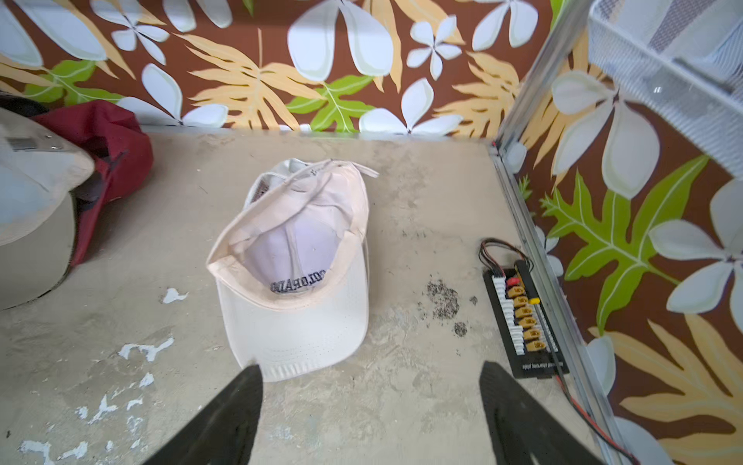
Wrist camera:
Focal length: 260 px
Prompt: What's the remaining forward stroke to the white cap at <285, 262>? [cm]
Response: Still 26.4 centimeters.

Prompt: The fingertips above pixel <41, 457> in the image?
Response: Yes.

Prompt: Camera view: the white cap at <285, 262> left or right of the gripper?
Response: Pretty sure it's left.

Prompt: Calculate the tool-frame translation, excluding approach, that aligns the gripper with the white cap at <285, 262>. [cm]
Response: You'd move 12.9 centimeters left and 12.3 centimeters down.

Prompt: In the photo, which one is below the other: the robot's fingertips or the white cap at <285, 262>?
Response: In the photo, the robot's fingertips are below the white cap at <285, 262>.

